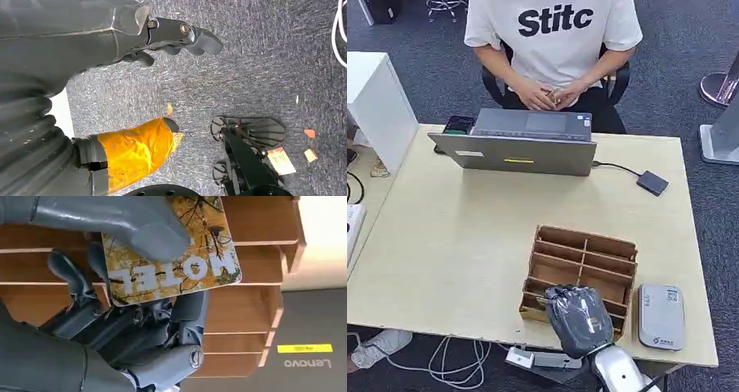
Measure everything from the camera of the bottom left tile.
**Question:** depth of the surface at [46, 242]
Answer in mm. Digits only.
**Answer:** 173

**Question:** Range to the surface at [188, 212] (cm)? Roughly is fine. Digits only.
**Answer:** 14

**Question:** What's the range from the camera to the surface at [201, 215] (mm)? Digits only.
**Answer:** 137

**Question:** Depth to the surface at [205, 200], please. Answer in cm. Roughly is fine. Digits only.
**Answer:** 14

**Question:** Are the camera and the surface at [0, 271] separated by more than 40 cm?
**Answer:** nope

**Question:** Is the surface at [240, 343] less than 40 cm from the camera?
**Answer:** yep

